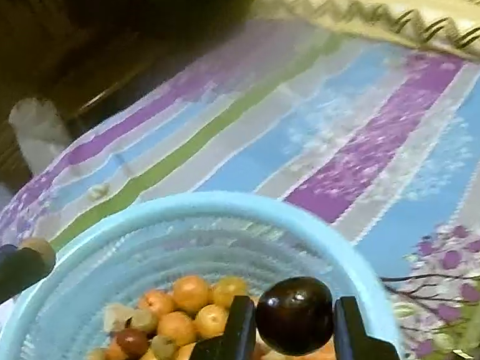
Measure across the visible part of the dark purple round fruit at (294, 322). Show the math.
Physical size ≈ 2.6 cm
Opposite edges: (292, 278), (296, 356)
Apparent size = √((296 − 292)² + (356 − 278)²) = 78 px
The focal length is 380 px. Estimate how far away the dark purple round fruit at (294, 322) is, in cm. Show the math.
Distance = focal length × physical size ÷ apparent size = 380 × 2.6 ÷ 78 = 12.7 cm
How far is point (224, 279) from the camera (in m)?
0.395
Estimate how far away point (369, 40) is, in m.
0.741
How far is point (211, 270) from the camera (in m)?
0.402
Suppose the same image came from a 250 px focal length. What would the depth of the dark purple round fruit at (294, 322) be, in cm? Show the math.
Distance = focal length × physical size ÷ apparent size = 250 × 2.6 ÷ 78 = 8.3 cm
